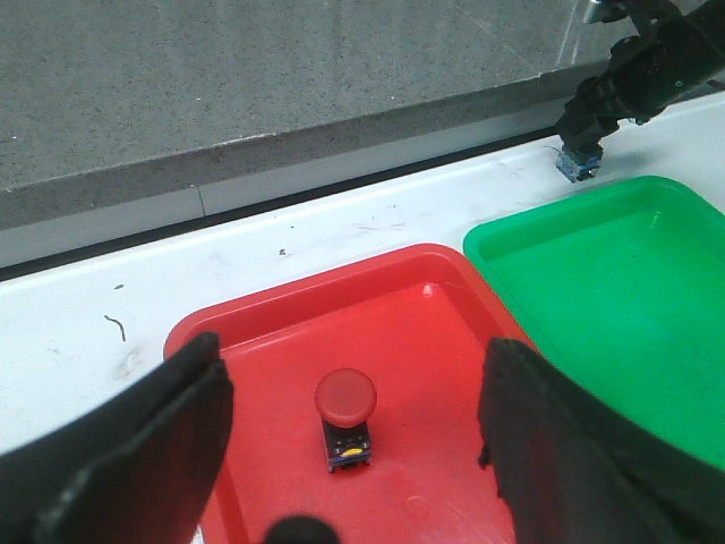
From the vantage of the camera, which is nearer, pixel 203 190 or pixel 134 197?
pixel 134 197

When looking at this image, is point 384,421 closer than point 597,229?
Yes

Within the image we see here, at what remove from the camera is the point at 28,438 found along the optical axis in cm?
40.1

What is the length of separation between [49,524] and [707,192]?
27.39 inches

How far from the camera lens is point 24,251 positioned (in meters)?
0.499

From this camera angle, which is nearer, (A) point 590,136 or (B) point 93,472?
(B) point 93,472

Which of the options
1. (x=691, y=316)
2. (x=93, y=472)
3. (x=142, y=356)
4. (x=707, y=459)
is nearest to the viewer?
(x=93, y=472)

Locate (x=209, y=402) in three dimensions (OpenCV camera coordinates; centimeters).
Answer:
(-2.7, 2.7, 9.7)

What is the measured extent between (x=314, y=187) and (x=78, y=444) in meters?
0.527

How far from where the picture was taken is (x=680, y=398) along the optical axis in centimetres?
43.0

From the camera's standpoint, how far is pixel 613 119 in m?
0.540

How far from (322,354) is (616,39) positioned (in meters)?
0.514

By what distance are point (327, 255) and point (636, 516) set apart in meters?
0.473

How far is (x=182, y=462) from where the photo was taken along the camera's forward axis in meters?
0.089

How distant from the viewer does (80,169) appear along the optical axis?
18.18 inches

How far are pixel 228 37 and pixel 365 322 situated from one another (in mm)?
375

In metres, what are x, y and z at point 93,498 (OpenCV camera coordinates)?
(-0.032, 0.029, 0.066)

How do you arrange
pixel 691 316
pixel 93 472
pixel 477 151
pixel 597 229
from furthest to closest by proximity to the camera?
pixel 477 151
pixel 597 229
pixel 691 316
pixel 93 472

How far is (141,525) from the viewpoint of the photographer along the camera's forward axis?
0.078 metres

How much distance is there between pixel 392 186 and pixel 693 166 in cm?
35.2

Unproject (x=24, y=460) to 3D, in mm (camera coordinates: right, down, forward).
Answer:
(-41, 26, 68)

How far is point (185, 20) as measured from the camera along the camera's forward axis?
66.2 centimetres

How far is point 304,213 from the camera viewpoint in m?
0.575
